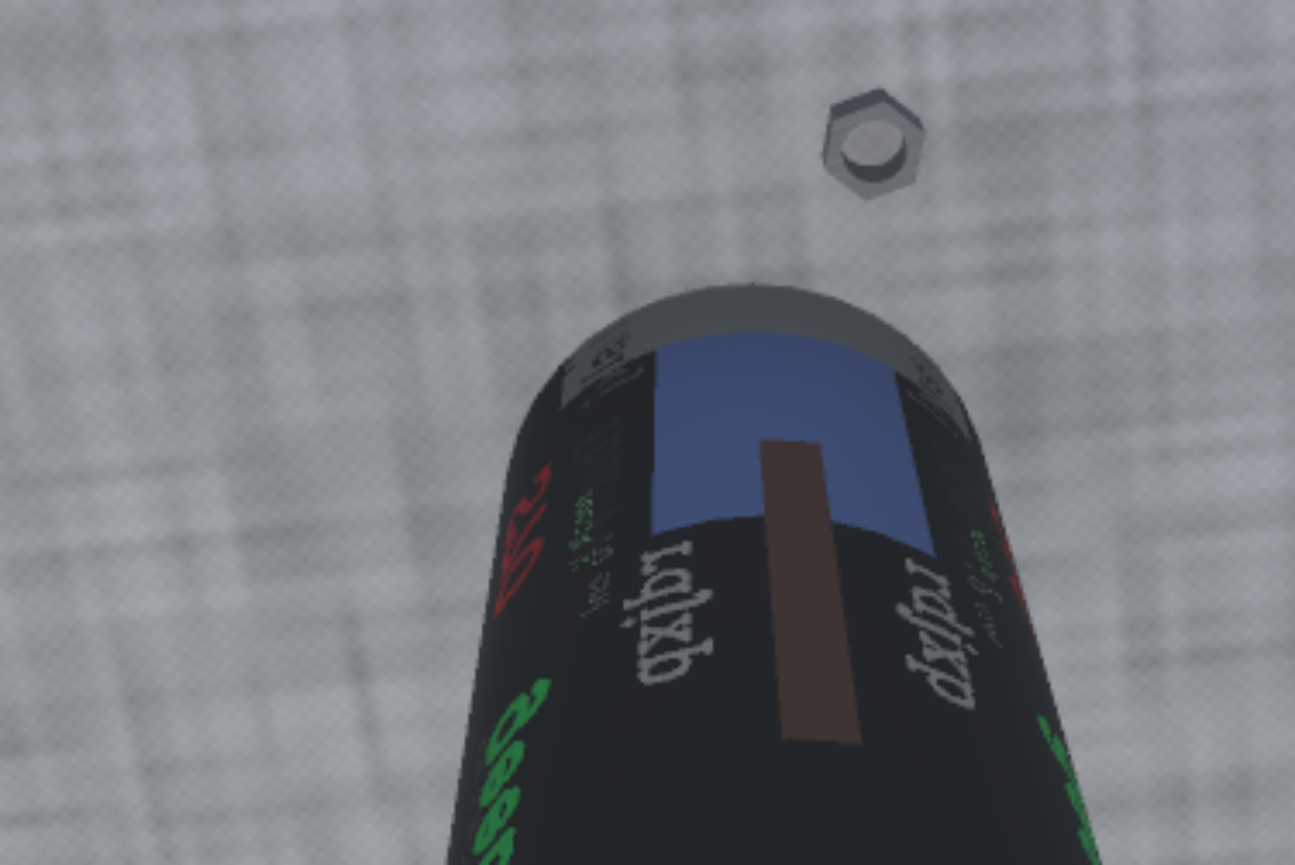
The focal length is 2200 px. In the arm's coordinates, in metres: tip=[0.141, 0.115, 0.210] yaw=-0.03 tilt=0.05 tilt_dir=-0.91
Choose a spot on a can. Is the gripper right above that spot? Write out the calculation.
Can: at (766, 728)
Going straight down, the gripper lands at: (715, 100)
Offset right in the image ≈ 0.003 m
Offset up in the image ≈ -0.019 m
Image right, in the arm's axes = (cos(yaw), sin(yaw)) = (cos(-0.03), sin(-0.03)) = (1.000, -0.030)
Image up, in the arm's axes = (-sin(yaw), cos(yaw)) = (0.030, 1.000)
Move = offset right * image right + offset up * image up = 0.003 * (1.000, -0.030) + (-0.019) * (0.030, 1.000) = (0.002, -0.019) m
New position = tip + move = (0.141, 0.115) + (0.002, -0.019) = (0.143, 0.096) m
Distance to move = sqrt(0.002^2 + (-0.019)^2) = 0.019 m
Lined up (within 0.02 m)? 0.019 < 0.02, so yes
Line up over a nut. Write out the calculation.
Nut: at (890, 170)
Going straight down, the gripper lands at: (715, 100)
Offset right in the image ≈ 0.018 m
Offset up in the image ≈ -0.006 m
Image right, in the arm's axes = (cos(yaw), sin(yaw)) = (cos(-0.03), sin(-0.03)) = (1.000, -0.030)
Image up, in the arm's axes = (-sin(yaw), cos(yaw)) = (0.030, 1.000)
Move = offset right * image right + offset up * image up = 0.018 * (1.000, -0.030) + (-0.006) * (0.030, 1.000) = (0.018, -0.007) m
New position = tip + move = (0.141, 0.115) + (0.018, -0.007) = (0.159, 0.108) m
Distance to move = sqrt(0.018^2 + (-0.007)^2) = 0.019 m
Already lined up (within 0.02 m)? 0.019 < 0.02, so yes
